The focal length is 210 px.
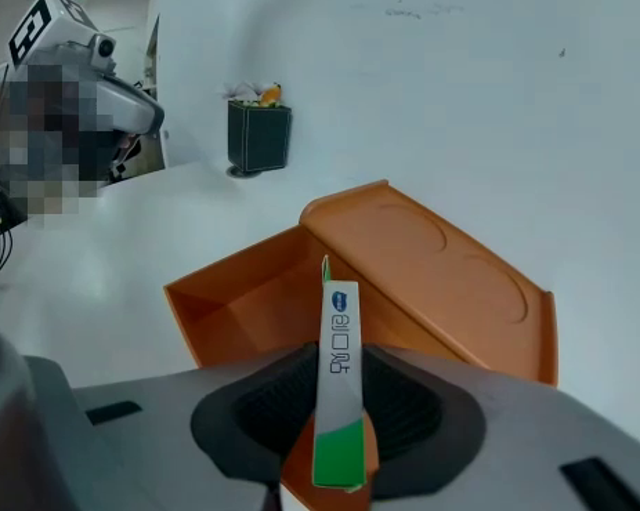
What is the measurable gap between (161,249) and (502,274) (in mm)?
391

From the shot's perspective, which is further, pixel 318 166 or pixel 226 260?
pixel 318 166

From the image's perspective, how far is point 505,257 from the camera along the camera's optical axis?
184 millimetres

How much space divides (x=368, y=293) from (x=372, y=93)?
0.252m

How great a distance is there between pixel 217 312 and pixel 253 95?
0.394 metres

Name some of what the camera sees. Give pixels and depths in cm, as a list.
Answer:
- open orange box [255,293]: 19.7 cm

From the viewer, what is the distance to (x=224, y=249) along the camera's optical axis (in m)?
0.246

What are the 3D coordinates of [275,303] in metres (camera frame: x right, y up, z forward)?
(-0.042, -0.045, 0.195)

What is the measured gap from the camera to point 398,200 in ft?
0.785

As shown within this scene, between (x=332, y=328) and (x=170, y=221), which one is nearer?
(x=332, y=328)

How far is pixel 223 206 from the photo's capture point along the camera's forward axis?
306 mm

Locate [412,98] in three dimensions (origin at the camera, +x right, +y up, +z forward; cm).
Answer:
(10.6, 18.2, 19.0)

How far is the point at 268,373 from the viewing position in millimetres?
78

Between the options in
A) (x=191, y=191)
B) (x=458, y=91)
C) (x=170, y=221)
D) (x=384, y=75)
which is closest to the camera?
(x=458, y=91)

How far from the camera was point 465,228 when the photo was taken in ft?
0.685

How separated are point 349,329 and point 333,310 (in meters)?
0.013

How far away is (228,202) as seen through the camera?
313 millimetres

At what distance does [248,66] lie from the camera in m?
0.394
